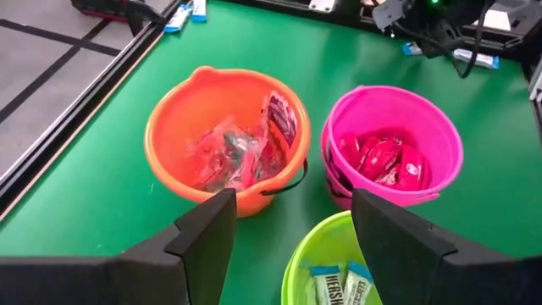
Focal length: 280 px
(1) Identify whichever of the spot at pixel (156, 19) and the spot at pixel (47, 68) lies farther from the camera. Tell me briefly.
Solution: The spot at pixel (47, 68) is further away.
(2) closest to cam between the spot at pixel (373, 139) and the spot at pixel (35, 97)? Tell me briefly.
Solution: That would be the spot at pixel (373, 139).
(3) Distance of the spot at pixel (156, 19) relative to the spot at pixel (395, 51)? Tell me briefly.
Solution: ~49.9 centimeters
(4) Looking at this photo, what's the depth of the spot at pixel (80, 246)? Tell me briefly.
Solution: I'd say 34.5 centimeters.
